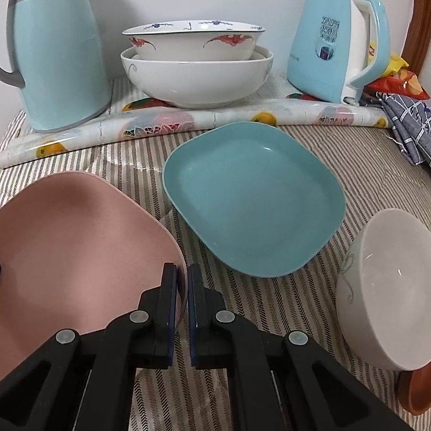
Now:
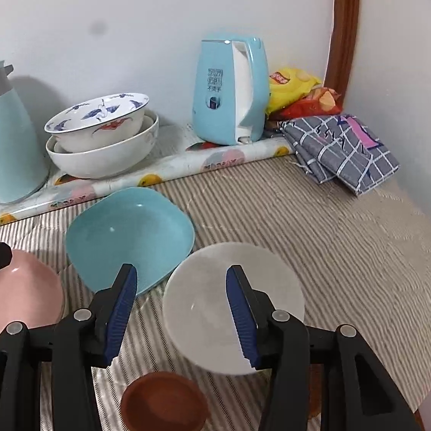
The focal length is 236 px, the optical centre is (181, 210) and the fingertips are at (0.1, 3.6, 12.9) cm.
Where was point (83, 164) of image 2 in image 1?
[187, 78]
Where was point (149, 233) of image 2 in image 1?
[281, 183]
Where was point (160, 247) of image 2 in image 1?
[300, 204]
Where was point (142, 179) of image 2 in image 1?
[255, 116]
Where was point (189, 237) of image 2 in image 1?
[340, 196]
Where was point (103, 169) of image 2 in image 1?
[208, 92]
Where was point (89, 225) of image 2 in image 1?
[197, 160]
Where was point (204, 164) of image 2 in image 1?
[319, 115]
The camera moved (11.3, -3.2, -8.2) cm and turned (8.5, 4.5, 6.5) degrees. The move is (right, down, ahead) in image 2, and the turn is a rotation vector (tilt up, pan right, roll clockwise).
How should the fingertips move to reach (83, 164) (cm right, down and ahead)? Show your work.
Same point in image 1: (187, 78)
Lens distortion: too large to triangulate
Depth by eye ≈ 30.6 cm
Right of the camera ≈ -13.8 cm
Down from the camera ≈ -6.5 cm
From the fingertips = (right, down, depth) - fingertips = (-13.8, -6.5, 30.6) - (0.1, 3.6, 12.9) = (-13.9, -10.1, 17.7) cm
Between the fingers? no
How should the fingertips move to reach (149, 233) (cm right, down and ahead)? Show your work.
Same point in image 1: (281, 183)
Lens distortion: small
With the camera's turn undone = (281, 183) rotated by (-8.5, -4.5, -6.5) degrees = (257, 209)
Shift in x = 257 - 149 = 108 px
Pixels from centre = 257 - 181 = 76 px
Depth = (focal length * move right - pixels from centre * move ahead) / shift = (236 * 11.3 - 76 * (-8.2)) / 108 = (2666.8 - (-623.2)) / 108 = 3290 / 108 = 30.5 cm
Right of the camera = (x - centre x) * depth / focal length = (149 - 181) * 30.5 / 236 = -4.1 cm
Down from the camera = (y - centre y) * depth / focal length = (233 - 210) * 30.5 / 236 = 3.0 cm
From the fingertips = (right, down, depth) - fingertips = (-4.1, 3.0, 30.5) - (0.1, 3.6, 12.9) = (-4.2, -0.6, 17.6) cm
Between the fingers? no
